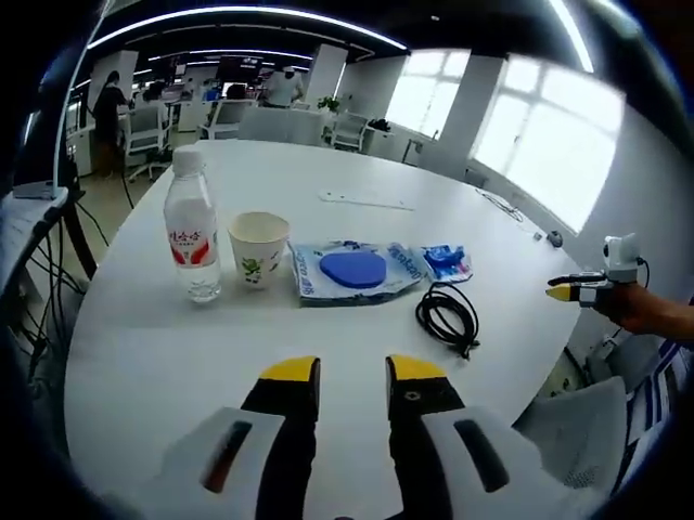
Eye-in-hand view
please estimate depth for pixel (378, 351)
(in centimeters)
around 25.5 cm

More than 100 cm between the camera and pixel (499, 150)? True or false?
true

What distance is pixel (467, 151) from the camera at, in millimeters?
around 2570 mm

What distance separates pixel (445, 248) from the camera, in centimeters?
around 45.1 cm

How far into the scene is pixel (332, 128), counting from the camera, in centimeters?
around 294.7 cm

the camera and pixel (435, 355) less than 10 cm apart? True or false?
false

